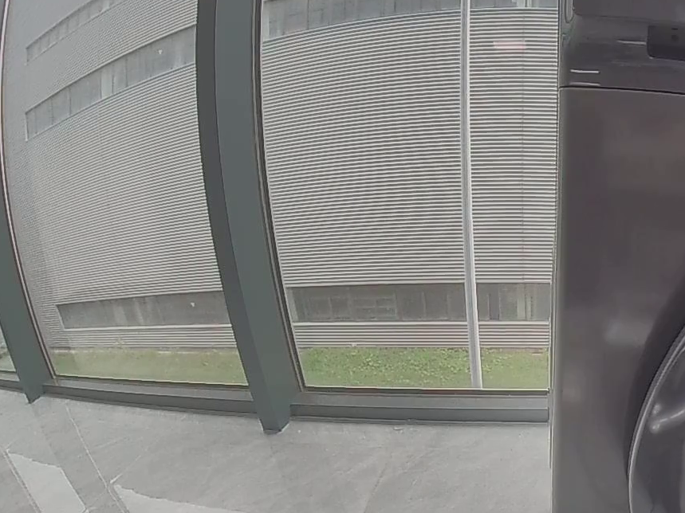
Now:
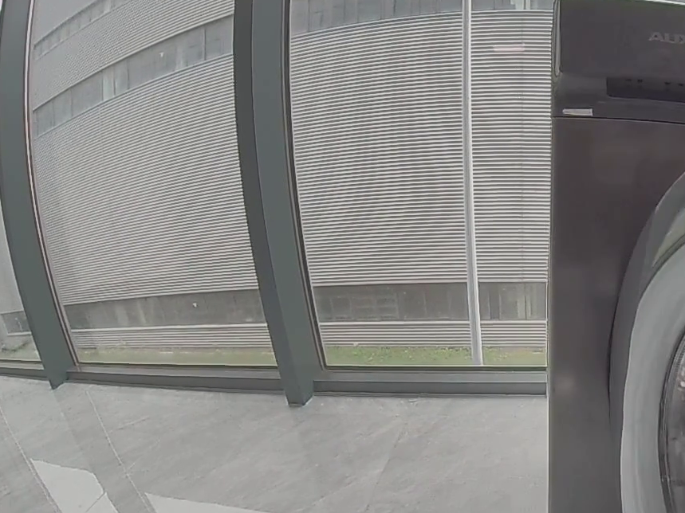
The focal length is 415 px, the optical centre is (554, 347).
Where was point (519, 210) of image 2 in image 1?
[520, 209]
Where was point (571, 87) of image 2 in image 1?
[601, 37]
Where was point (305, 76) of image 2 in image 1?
[277, 66]
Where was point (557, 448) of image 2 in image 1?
out of view
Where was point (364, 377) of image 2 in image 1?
[347, 400]
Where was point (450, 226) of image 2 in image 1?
[448, 225]
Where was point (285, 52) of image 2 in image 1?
[256, 39]
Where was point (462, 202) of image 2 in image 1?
[460, 200]
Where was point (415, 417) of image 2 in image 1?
[401, 449]
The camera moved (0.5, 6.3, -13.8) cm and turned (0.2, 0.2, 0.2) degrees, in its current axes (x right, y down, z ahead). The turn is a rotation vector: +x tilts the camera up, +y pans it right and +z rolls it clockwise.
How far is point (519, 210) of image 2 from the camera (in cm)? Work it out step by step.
In image 1: (520, 209)
Lens distortion: small
Without the rotation = (520, 209) rotated by (-0.2, -0.2, -0.2) degrees = (518, 211)
Disparity in x = 518 - 519 = -1 px, too small to triangulate
Depth: about 111.4 cm
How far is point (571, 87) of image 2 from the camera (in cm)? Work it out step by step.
In image 1: (601, 37)
Lens distortion: too large to triangulate
Depth: about 34.8 cm
